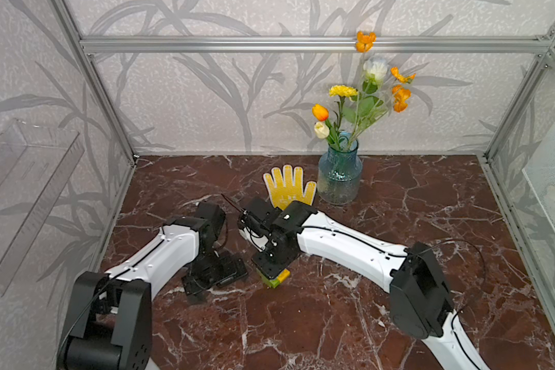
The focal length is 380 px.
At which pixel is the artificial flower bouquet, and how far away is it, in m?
(357, 111), 0.968 m
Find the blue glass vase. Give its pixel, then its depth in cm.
(340, 167), 105.6 cm
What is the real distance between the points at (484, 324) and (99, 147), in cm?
112.8
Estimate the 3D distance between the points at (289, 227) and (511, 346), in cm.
60.7
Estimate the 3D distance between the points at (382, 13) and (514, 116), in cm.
52.1
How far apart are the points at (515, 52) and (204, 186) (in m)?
0.945
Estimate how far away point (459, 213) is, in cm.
109.4
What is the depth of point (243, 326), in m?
0.880
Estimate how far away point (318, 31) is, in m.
0.960
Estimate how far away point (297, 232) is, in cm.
64.2
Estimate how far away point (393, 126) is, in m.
1.206
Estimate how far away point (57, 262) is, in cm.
91.0
